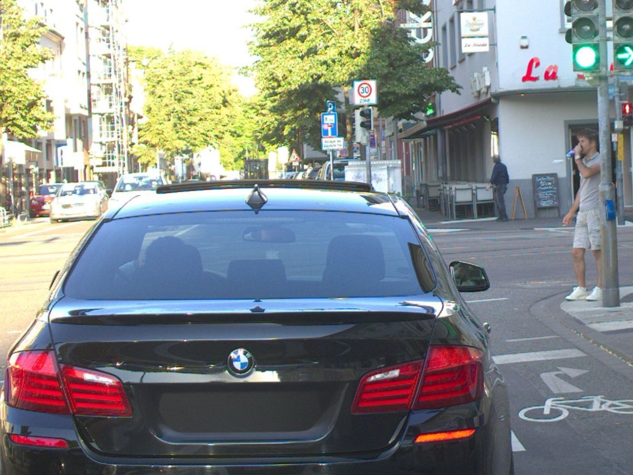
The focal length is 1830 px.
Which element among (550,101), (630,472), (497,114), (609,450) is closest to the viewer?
(630,472)

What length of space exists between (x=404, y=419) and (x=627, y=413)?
5165 millimetres

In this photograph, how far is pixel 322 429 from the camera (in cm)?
585

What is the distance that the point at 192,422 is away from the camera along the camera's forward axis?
19.1 feet

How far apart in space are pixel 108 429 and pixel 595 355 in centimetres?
870

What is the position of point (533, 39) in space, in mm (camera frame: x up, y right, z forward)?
(5042, 5538, 46528)

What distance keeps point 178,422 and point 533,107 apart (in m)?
41.4

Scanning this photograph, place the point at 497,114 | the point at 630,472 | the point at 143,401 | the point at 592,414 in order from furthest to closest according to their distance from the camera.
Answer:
1. the point at 497,114
2. the point at 592,414
3. the point at 630,472
4. the point at 143,401

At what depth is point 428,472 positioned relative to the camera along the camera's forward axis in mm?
5742

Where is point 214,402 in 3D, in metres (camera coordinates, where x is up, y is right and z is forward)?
(-0.52, -0.32, 5.78)

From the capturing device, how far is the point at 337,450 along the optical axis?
5798 mm

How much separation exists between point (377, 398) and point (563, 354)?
8455 millimetres

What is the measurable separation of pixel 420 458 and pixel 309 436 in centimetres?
49

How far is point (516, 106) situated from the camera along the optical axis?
4663 cm

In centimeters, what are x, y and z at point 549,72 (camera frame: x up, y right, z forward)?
(419, 594, 4645)

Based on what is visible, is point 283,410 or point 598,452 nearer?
point 283,410

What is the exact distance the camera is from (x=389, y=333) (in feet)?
18.8

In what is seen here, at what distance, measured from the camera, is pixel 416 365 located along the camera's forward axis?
5.80 metres

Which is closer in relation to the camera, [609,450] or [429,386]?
[429,386]

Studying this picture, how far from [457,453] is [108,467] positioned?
110 centimetres

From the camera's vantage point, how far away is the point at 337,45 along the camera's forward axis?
168 feet

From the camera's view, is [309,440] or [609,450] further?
[609,450]

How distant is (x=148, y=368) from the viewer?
18.6ft
